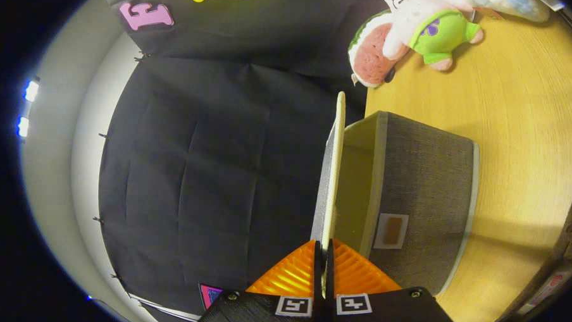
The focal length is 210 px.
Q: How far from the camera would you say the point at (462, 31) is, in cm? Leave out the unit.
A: 17
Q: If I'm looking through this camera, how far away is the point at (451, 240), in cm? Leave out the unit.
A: 18
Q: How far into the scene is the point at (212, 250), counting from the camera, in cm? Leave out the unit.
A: 94
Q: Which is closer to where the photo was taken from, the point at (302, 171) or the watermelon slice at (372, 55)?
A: watermelon slice at (372, 55)
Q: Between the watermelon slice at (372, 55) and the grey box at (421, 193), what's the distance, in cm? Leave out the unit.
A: 42
